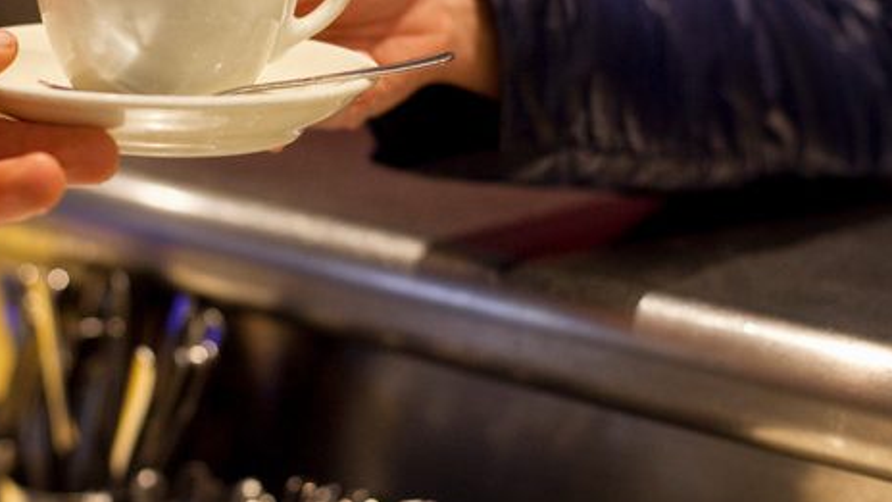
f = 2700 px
What is the maximum extent of the metal teaspoon located at (x=327, y=77)?
[1] 144 mm [2] 289 mm
[1]

What is the depth value of the metal teaspoon located at (x=327, y=77)?
[1] 518 mm [2] 940 mm
[2]

Depth of the white saucer located at (x=177, y=112) from the viewer?
[1] 512 mm [2] 295 mm [3] 890 mm [4] 170 mm
[3]

